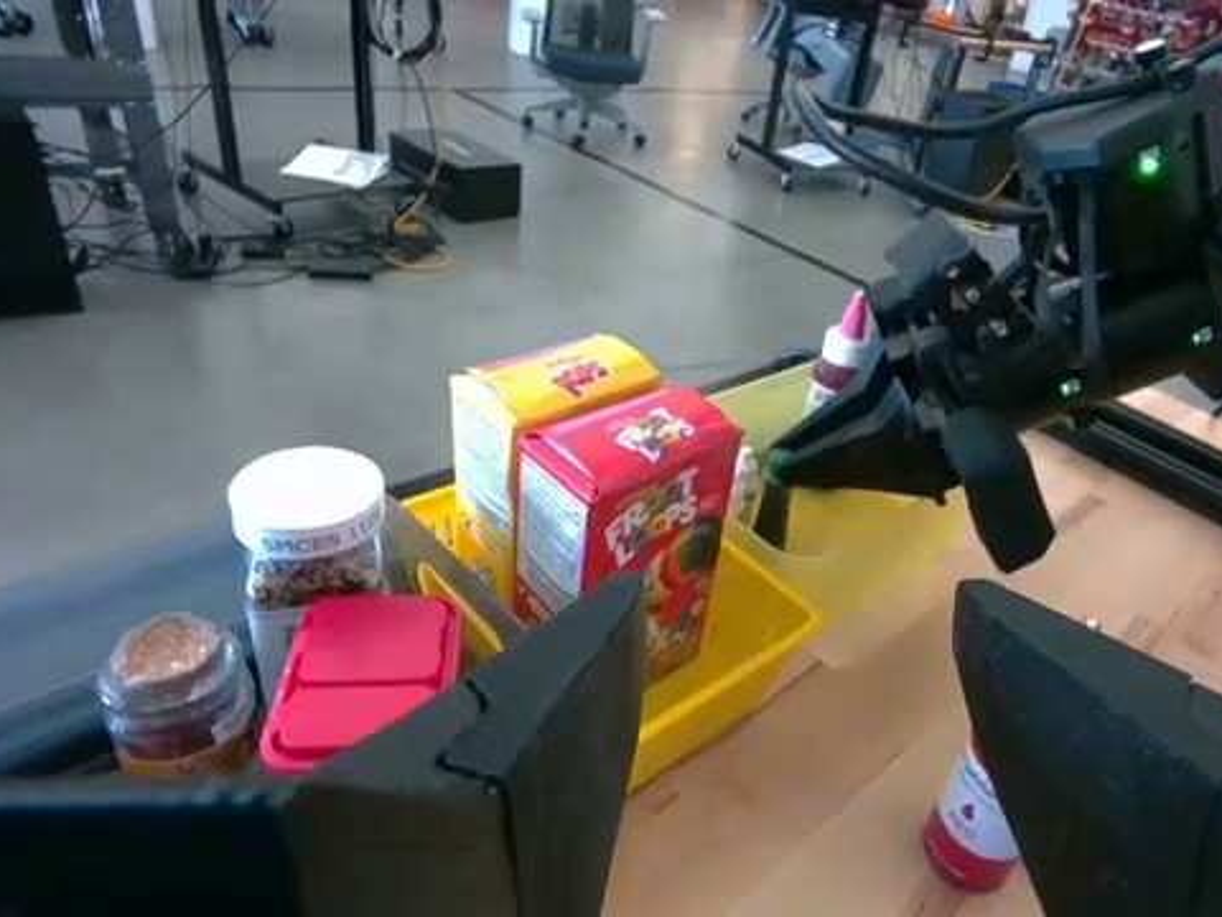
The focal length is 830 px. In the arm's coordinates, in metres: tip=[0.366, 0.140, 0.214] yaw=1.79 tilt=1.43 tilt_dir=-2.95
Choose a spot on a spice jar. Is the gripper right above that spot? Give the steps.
Spice jar: pixel (309, 523)
Where the gripper would land: below the picture
Offset right in the picture ≈ -0.117 m
Offset up in the picture ≈ 0.117 m
Picture right, in the arm's axes = (cos(yaw), sin(yaw)) = (cos(1.79), sin(1.79)) = (-0.217, 0.976)
Picture up, in the arm's axes = (-sin(yaw), cos(yaw)) = (-0.976, -0.217)
Move = offset right * picture right + offset up * picture up = -0.117 * (-0.217, 0.976) + 0.117 * (-0.976, -0.217) = (-0.089, -0.140) m
Target = tip + move = (0.366, 0.140) + (-0.089, -0.140) = (0.277, 0.000) m
Length of the move = sqrt((-0.089)^2 + (-0.140)^2) = 0.166 m
Lined up (within 0.02 m)? 0.166 >= 0.02, so no
